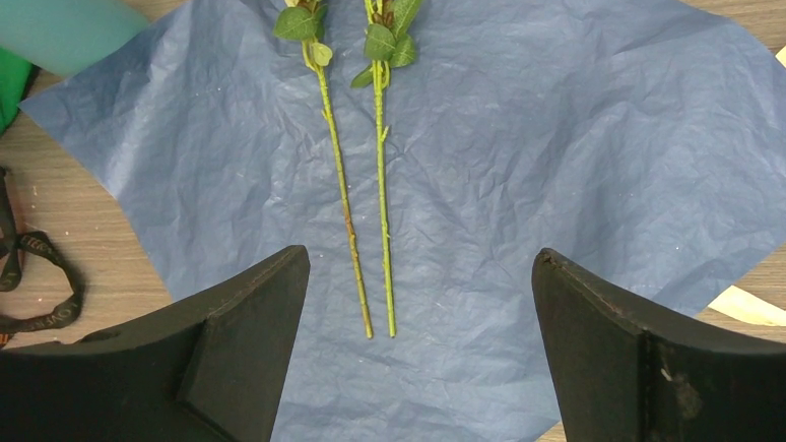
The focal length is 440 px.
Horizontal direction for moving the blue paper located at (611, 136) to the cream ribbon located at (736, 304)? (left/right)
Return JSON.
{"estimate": "right"}
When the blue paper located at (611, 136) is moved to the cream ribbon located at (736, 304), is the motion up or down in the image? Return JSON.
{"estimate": "down"}
